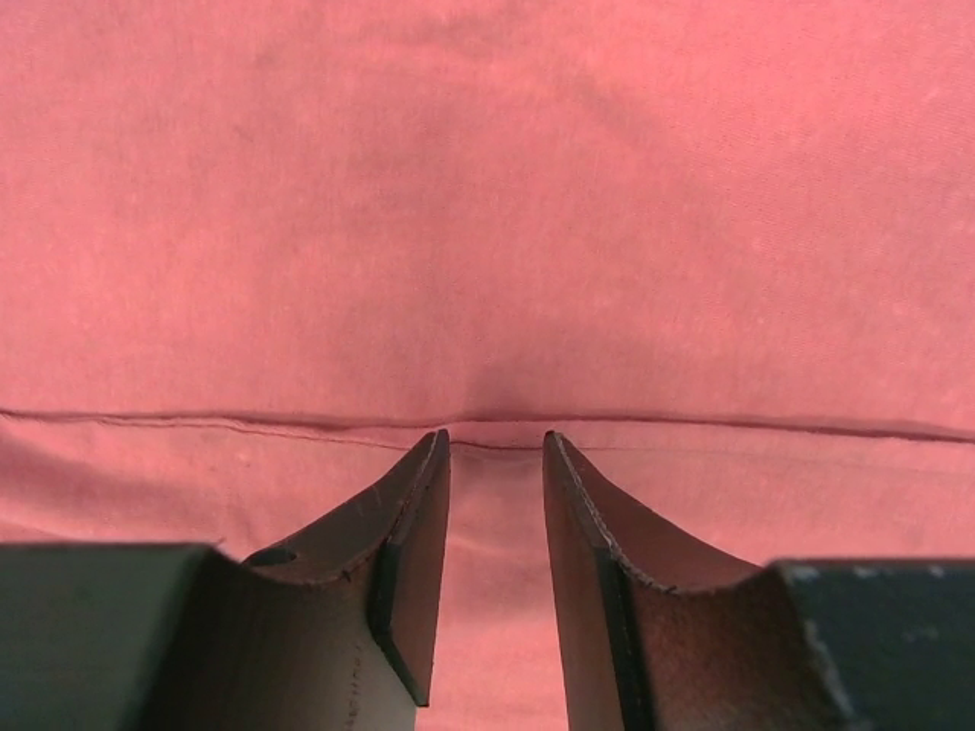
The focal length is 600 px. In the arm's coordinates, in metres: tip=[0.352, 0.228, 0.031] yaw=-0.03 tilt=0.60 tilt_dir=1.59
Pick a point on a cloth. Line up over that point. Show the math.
Cloth: at (488, 183)
Where the gripper would land: (497, 421)
Offset right in the image: about -0.002 m
Offset up in the image: about 0.064 m
Image right, in the arm's axes = (cos(yaw), sin(yaw)) = (cos(-0.03), sin(-0.03)) = (1.000, -0.030)
Image up, in the arm's axes = (-sin(yaw), cos(yaw)) = (0.030, 1.000)
Move = offset right * image right + offset up * image up = -0.002 * (1.000, -0.030) + 0.064 * (0.030, 1.000) = (0.000, 0.064) m
Target = tip + move = (0.352, 0.228) + (0.000, 0.064) = (0.352, 0.292) m
Distance to move = sqrt(0.000^2 + 0.064^2) = 0.064 m
Lined up already (within 0.02 m)? 0.064 >= 0.02, so no
